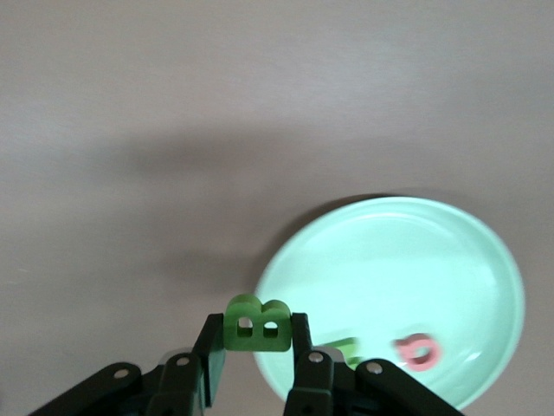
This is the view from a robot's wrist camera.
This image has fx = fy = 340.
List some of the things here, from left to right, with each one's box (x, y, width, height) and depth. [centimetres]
- light green plastic piece: [223, 294, 69, 58]; 16.1 cm
- mint green plate: [255, 197, 270, 212]; 26.1 cm
- light green plastic piece: [324, 337, 41, 33]; 27.1 cm

